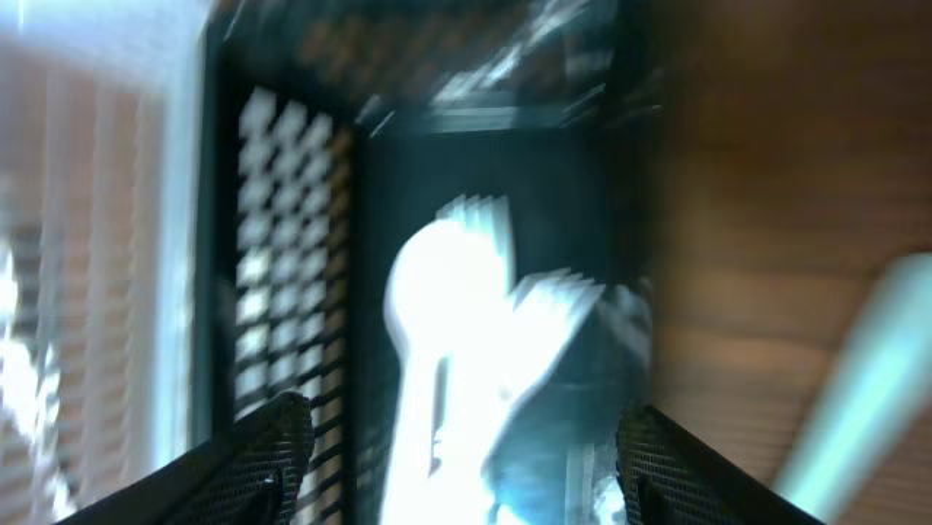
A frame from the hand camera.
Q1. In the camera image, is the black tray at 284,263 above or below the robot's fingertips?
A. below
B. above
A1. B

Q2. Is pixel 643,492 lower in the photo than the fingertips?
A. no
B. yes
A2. B

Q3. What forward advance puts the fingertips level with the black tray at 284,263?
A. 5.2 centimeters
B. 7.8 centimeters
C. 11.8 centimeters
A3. B

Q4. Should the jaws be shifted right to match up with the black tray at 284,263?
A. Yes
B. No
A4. B

